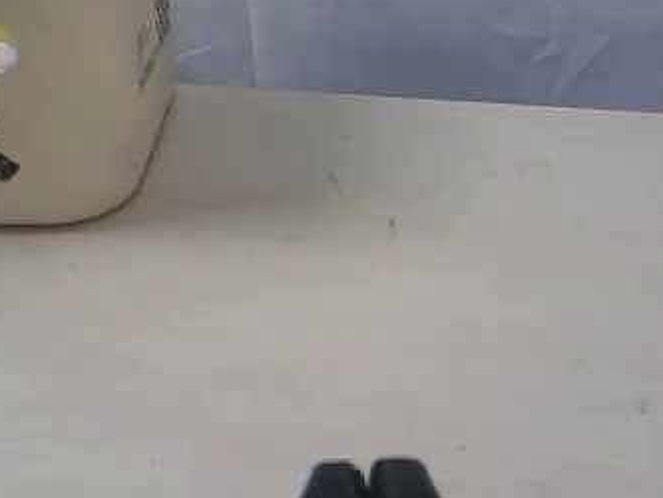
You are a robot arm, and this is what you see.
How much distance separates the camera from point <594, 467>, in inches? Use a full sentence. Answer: The depth of point <594, 467> is 14.6 in.
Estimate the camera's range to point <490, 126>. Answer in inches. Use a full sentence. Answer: From the viewpoint of this photo, point <490, 126> is 24.9 in away.
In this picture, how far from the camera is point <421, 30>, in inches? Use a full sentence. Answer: The z-distance from the camera to point <421, 30> is 30.7 in.
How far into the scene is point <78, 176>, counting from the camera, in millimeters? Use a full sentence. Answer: The camera sees point <78, 176> at a depth of 521 mm.
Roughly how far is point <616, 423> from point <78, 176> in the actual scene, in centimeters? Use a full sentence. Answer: Point <616, 423> and point <78, 176> are 29.9 cm apart.
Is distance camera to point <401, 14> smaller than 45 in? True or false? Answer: true
